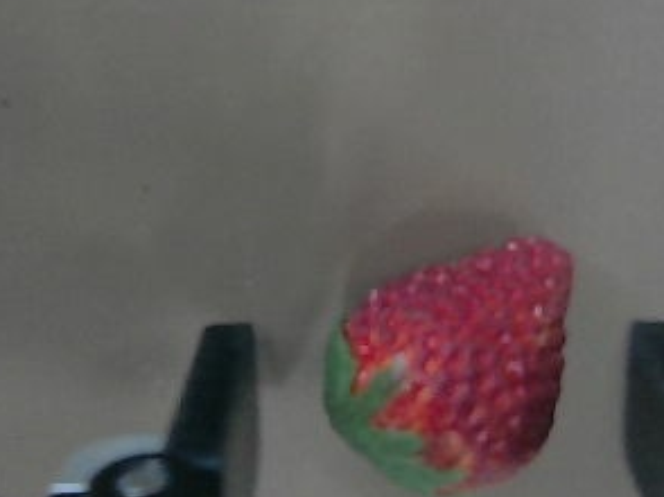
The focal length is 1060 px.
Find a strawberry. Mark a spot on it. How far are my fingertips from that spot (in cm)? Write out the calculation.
Where the fingertips would meet: pixel (444, 379), depth: about 15.9 cm
Strawberry: pixel (443, 369), depth: about 13.3 cm
Ahead = object depth - fingertip depth = 13.3 - 15.9 = -2.6 cm
Right of the fingertips: about -0.2 cm
Down from the fingertips: about -0.8 cm
Distance = sqrt(ahead^2 + right^2 + down^2) = sqrt((-2.6)^2 + (-0.2)^2 + (-0.8)^2) = 2.7 cm
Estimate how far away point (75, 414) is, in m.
0.16
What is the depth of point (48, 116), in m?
0.14
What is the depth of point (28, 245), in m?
0.14
